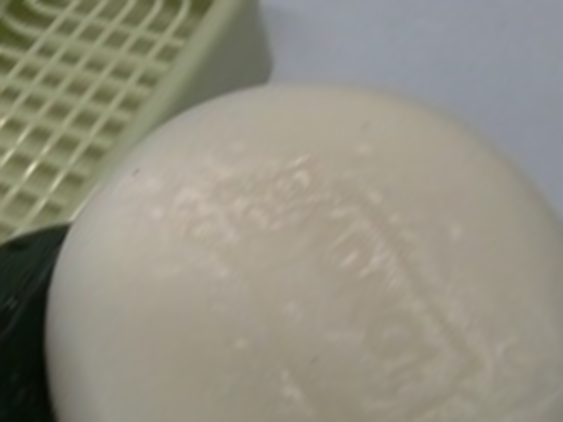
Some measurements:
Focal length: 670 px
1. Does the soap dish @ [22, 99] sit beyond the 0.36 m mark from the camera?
no
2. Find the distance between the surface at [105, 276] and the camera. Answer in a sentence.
It's roughly 0.076 m from the lens.
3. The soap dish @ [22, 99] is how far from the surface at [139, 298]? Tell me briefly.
Best guess: 0.125 m.
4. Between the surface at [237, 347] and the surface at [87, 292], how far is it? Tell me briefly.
Approximately 0.019 m.
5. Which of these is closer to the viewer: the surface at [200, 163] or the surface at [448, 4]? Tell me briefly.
the surface at [200, 163]
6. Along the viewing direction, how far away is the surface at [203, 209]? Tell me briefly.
Looks like 0.079 m.
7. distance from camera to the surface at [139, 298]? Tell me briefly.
0.075 m.
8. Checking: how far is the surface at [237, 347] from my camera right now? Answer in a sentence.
Its depth is about 0.072 m.
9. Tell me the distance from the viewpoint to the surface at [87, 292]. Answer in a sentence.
It's about 0.076 m away.
